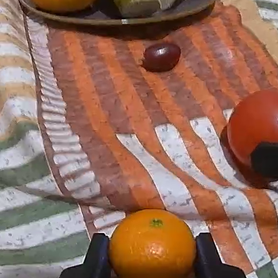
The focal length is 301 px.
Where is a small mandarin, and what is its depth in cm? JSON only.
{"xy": [152, 249], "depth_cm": 9.9}
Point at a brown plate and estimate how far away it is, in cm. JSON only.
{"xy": [193, 3], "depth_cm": 22.9}
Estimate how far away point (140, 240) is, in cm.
10.1
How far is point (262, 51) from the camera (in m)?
0.221
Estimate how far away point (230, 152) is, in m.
0.166
